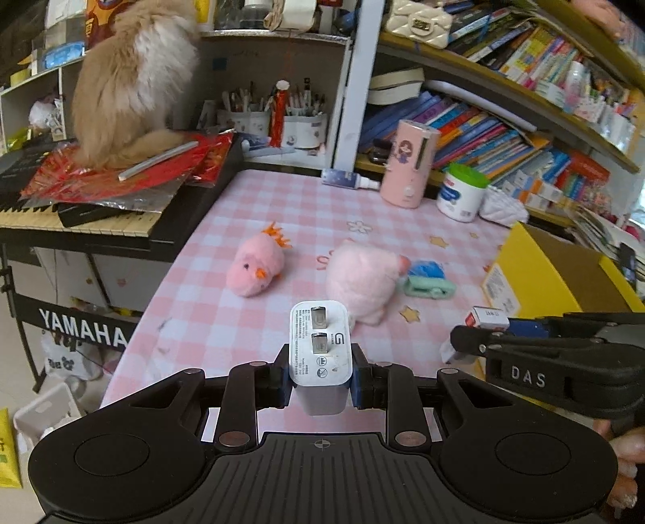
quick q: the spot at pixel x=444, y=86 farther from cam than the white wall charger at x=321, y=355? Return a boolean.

true

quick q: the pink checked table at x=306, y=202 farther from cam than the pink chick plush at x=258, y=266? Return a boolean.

true

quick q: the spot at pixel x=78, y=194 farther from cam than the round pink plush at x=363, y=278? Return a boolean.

true

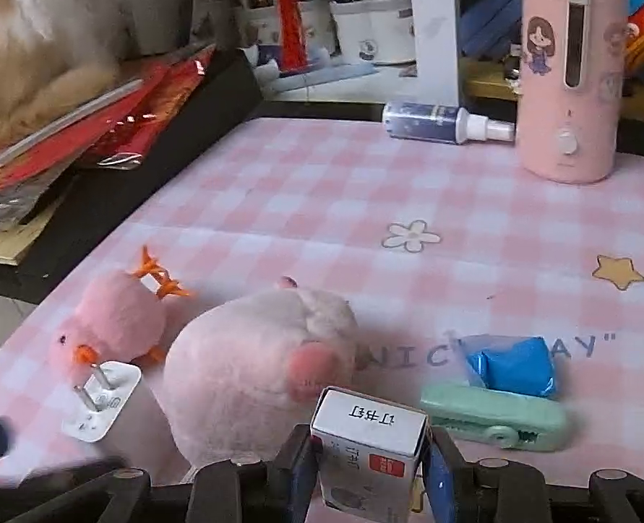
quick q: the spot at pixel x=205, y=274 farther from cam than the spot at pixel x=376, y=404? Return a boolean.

true

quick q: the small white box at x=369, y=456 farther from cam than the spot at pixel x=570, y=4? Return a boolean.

false

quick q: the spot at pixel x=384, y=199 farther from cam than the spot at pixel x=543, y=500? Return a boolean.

true

